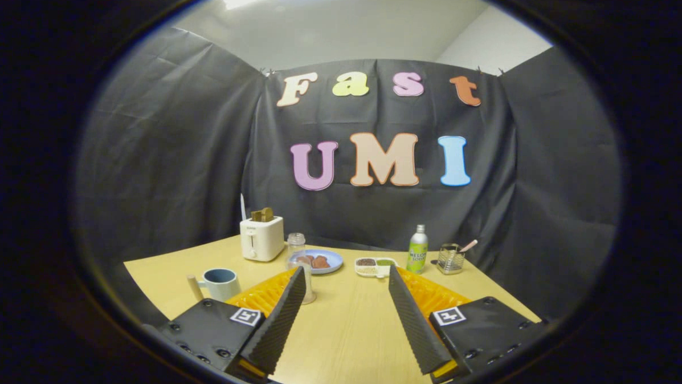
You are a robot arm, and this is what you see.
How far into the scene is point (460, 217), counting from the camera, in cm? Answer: 74.9 centimeters
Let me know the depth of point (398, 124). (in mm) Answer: 899 millimeters
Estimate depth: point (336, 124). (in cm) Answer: 100.9 centimeters
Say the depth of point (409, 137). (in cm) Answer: 87.7 centimeters
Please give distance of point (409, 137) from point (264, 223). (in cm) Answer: 81.1 centimeters
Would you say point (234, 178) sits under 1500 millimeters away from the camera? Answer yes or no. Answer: Yes
